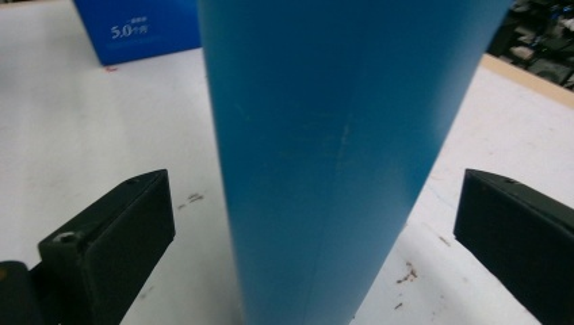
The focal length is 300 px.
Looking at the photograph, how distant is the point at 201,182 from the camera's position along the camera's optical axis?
193mm

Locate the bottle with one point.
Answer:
[339,148]

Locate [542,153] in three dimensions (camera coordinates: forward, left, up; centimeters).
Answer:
(23.0, -20.1, 0.7)

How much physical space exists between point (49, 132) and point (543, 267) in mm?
285

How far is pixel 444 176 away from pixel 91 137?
0.259 meters

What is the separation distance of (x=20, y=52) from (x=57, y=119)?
14.2 cm

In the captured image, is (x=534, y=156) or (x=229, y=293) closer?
(x=229, y=293)

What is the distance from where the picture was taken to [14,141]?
0.211 metres

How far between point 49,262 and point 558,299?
0.102 metres

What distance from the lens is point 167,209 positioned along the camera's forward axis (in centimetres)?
8.7

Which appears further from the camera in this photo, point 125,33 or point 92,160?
point 125,33

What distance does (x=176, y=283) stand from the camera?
14.7cm

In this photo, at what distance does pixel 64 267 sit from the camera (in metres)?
0.054

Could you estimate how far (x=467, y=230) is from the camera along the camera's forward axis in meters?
0.087

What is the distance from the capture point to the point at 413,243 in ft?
0.555

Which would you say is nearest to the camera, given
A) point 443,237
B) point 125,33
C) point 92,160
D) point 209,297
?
point 209,297

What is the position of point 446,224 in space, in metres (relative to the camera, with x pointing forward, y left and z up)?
(0.179, -0.098, -0.038)

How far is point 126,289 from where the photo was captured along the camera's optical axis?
0.221 feet
